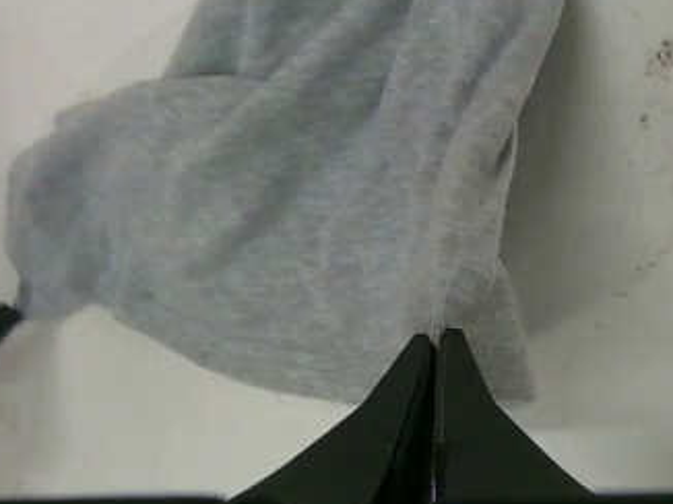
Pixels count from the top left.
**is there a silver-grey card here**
no

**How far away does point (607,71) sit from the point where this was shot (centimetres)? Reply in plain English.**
The estimated depth of point (607,71) from the camera is 22.2 centimeters.

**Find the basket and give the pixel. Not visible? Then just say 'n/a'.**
n/a

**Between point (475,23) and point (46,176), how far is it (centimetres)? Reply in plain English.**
Measured point to point, point (46,176) and point (475,23) are 26.2 centimeters apart.

